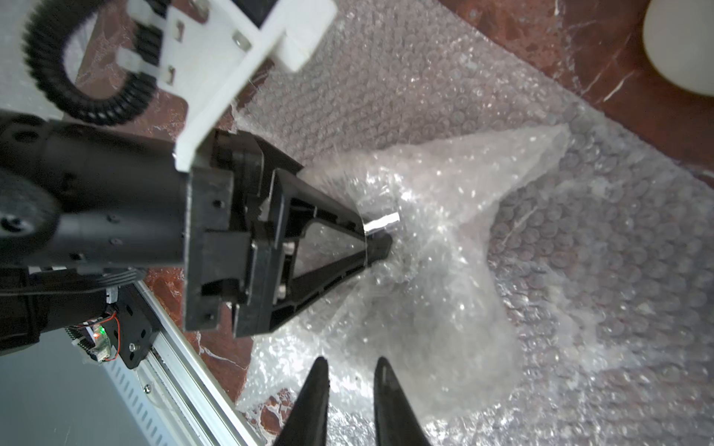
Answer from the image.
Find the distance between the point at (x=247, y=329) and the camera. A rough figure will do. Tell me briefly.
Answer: About 11cm.
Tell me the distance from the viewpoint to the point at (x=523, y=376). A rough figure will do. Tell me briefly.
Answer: Maybe 17cm.
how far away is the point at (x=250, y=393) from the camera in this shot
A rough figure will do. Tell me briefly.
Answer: About 14cm.
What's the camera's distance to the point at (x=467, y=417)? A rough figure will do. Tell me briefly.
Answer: Approximately 18cm.
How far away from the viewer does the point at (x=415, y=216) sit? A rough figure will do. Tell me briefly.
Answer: About 11cm.
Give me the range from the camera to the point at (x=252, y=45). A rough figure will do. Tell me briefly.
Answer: Somewhere near 10cm.
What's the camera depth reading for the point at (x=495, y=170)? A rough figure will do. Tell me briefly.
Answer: Depth: 10cm.
